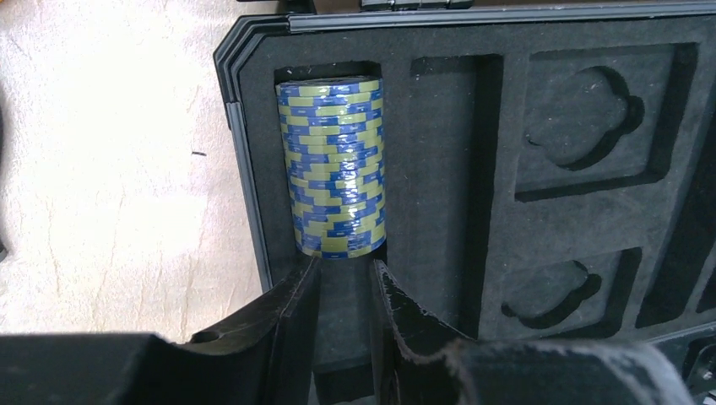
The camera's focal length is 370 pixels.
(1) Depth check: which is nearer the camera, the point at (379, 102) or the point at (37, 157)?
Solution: the point at (379, 102)
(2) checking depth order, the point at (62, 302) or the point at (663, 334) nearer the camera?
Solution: the point at (62, 302)
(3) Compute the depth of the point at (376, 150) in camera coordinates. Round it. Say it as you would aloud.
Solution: thirteen centimetres
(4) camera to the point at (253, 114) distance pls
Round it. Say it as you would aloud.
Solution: thirteen centimetres
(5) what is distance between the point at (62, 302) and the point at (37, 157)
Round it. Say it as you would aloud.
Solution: eight centimetres
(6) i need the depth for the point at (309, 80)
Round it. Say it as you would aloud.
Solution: thirteen centimetres
